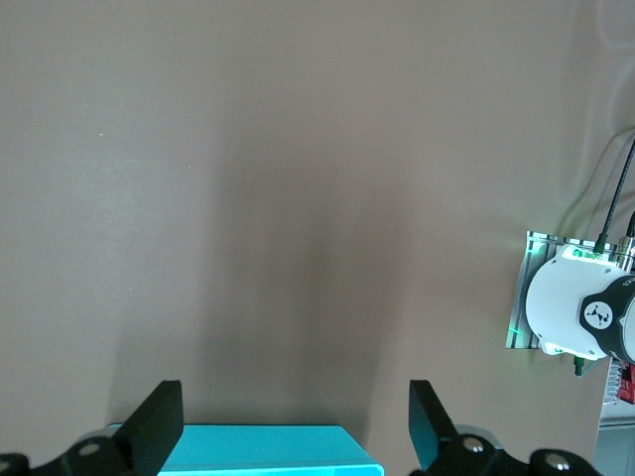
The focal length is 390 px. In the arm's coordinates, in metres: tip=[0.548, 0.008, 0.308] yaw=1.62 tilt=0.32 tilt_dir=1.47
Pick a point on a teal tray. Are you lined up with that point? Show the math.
Teal tray: at (249, 462)
Where the gripper would land: (229, 262)
Error right in the picture ≈ 0.003 m
Error up in the picture ≈ -0.206 m
Picture right, in the arm's axes = (cos(yaw), sin(yaw)) = (cos(1.62), sin(1.62)) = (-0.049, 0.999)
Picture up, in the arm's axes = (-sin(yaw), cos(yaw)) = (-0.999, -0.049)
Move = error right · picture right + error up · picture up = 0.003 · (-0.049, 0.999) + (-0.206) · (-0.999, -0.049) = (0.206, 0.013) m
Goal = tip + move = (0.548, 0.008) + (0.206, 0.013) = (0.754, 0.021) m
Distance to move = √(0.206² + 0.013²) = 0.206 m
Lined up (within 0.02 m)? 0.206 ≥ 0.02, so no
